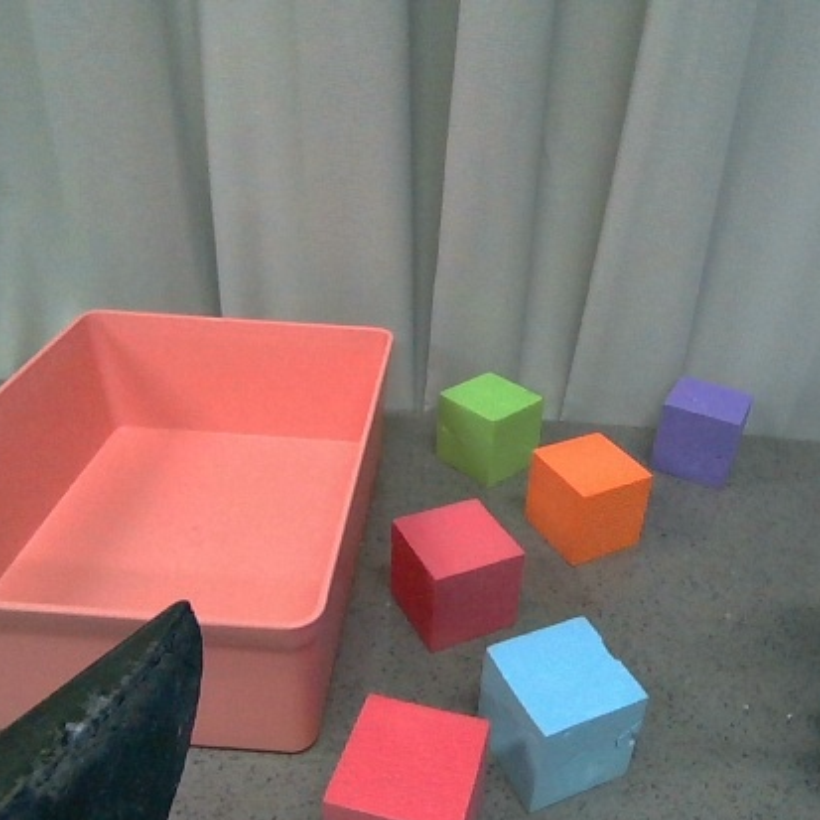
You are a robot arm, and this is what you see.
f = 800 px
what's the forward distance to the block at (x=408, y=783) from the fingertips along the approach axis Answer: 14.5 centimetres.
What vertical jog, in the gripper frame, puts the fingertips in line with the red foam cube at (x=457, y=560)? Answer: 19.5 centimetres down.
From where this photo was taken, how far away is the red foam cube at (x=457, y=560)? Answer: 45.2 centimetres.
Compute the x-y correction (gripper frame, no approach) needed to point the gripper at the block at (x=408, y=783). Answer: 2.9 centimetres left, then 20.4 centimetres down.
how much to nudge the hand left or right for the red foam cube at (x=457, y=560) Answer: 0.7 centimetres left.
